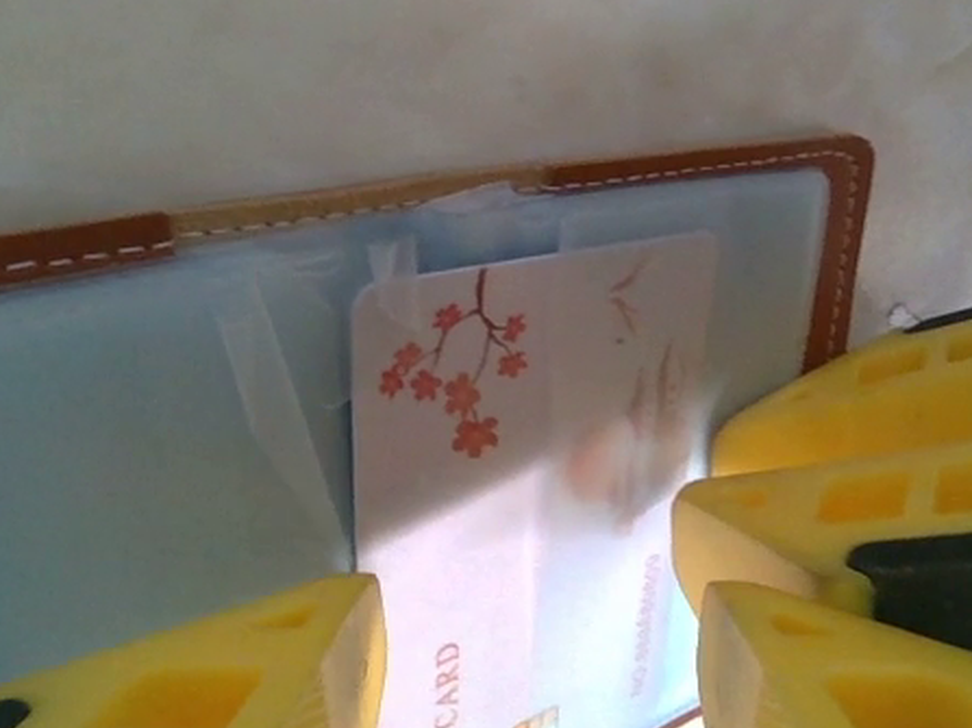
### To lose sight of the card holder at x=103, y=435 as quickly as possible by panning, which way should the camera go, left or right?
right

### If you push the card holder at x=103, y=435 toward the centre of the photo, on which side of it are you, right or left?
left

